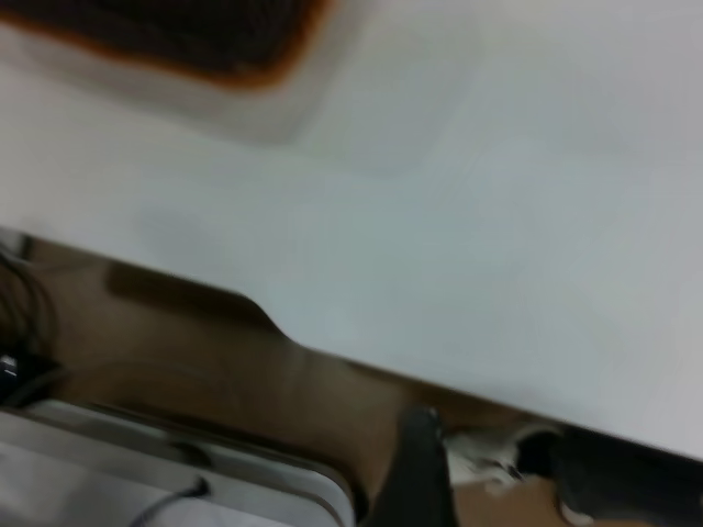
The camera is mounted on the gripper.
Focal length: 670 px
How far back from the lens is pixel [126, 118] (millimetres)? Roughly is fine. ~509mm
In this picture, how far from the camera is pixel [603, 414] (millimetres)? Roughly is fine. ~472mm
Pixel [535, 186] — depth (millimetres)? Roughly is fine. ~487mm
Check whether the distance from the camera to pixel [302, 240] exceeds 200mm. Yes
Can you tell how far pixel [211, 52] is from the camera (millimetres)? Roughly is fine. ~450mm
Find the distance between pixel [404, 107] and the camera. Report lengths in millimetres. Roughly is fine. ~498mm
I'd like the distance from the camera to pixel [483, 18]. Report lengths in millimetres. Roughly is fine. ~502mm
